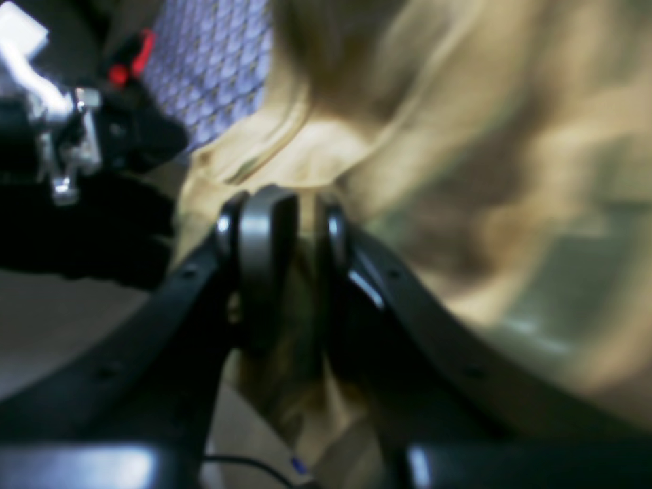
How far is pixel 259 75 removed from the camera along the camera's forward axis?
291 millimetres

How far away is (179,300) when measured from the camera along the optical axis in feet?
0.238

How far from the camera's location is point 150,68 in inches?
17.96

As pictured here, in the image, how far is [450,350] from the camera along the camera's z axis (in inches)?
2.49

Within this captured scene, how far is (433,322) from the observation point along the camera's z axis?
0.228ft

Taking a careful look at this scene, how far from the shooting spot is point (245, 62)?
30.8 centimetres

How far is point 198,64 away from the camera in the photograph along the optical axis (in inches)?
14.53

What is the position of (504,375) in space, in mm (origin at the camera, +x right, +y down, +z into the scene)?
(27, 20, 59)

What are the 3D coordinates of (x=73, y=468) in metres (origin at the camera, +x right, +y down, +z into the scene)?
(-0.025, 0.022, 0.034)

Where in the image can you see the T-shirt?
(470, 170)

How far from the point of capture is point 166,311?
69mm
